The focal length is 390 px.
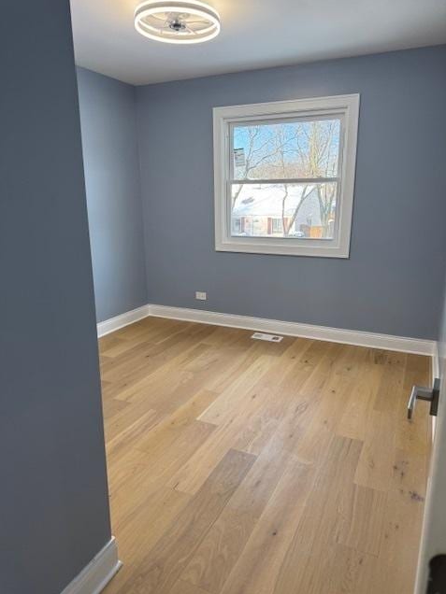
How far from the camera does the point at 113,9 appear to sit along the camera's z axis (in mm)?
2368

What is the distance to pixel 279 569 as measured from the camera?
148 cm

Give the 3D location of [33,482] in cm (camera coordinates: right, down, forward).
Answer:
(-53, 52, 111)

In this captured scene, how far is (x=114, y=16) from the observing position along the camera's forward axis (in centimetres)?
246

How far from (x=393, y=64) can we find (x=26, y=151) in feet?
10.3

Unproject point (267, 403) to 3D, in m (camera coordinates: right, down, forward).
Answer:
(0.30, 0.72, 2.64)

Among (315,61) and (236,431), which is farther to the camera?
(315,61)

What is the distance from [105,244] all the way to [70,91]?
9.65 feet

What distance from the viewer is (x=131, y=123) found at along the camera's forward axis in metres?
4.09

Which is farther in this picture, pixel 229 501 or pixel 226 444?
pixel 226 444

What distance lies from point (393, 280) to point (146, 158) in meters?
2.79

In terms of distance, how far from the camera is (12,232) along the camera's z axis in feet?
3.18

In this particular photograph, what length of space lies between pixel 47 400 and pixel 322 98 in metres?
3.27

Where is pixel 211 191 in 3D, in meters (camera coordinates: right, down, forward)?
(-0.11, -1.07, 3.99)

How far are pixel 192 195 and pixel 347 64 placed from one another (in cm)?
181

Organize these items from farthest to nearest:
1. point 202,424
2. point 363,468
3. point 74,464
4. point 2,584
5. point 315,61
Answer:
point 315,61 > point 202,424 > point 363,468 > point 74,464 > point 2,584

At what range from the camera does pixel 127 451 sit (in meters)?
2.16

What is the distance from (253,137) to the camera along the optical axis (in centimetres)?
377

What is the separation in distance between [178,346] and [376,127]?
2.55 metres

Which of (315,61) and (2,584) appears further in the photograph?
(315,61)

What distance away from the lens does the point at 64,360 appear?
116cm

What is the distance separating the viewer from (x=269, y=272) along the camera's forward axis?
3.92m

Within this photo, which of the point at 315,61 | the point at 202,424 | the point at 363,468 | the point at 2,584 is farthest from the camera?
the point at 315,61
